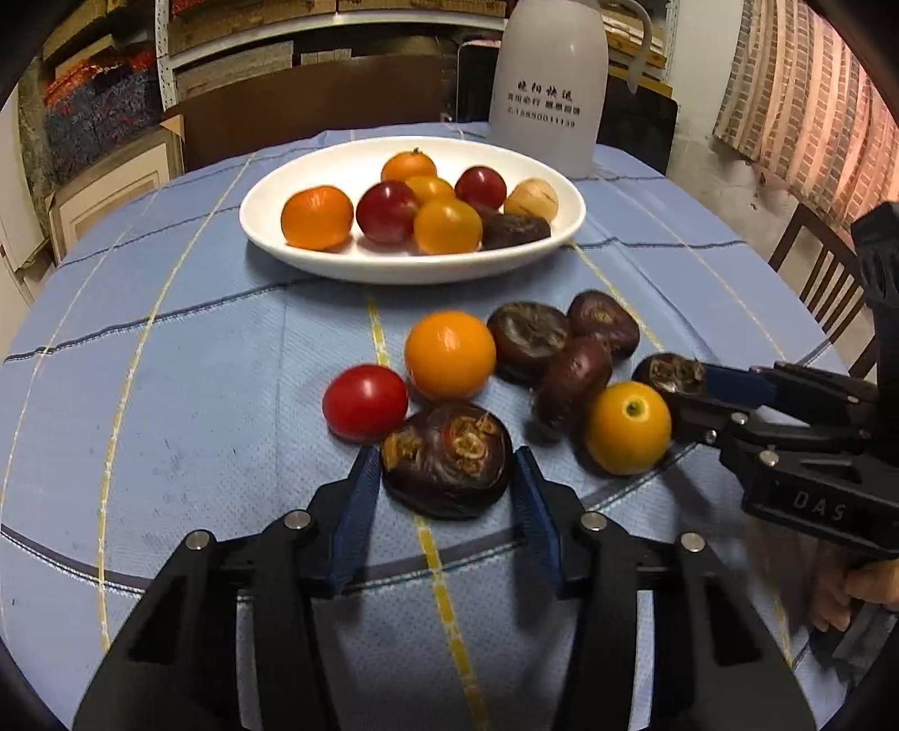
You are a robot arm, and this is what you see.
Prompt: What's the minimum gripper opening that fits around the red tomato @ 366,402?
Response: About 3.2 centimeters.

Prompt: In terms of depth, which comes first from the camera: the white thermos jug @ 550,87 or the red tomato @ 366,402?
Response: The red tomato.

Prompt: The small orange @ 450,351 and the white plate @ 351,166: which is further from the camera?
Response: The white plate.

